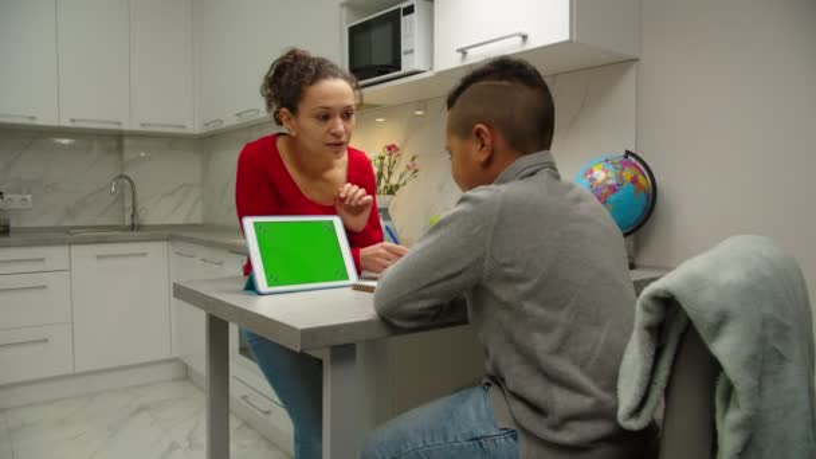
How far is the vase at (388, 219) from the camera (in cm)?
233.2
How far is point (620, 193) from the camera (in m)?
1.66
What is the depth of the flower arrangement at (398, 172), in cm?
258.1
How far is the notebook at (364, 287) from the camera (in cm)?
117.5
